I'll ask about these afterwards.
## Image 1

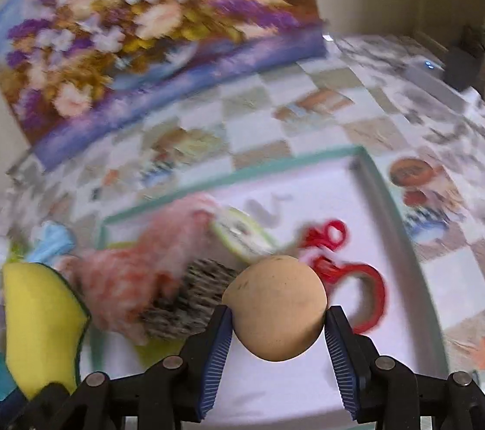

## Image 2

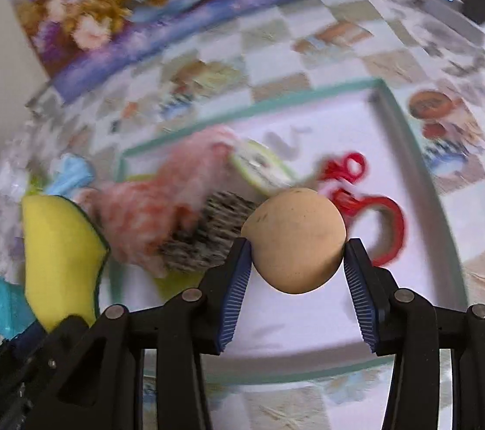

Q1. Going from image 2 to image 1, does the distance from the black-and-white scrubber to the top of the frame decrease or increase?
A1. Increase.

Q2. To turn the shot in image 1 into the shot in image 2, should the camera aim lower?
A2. Yes.

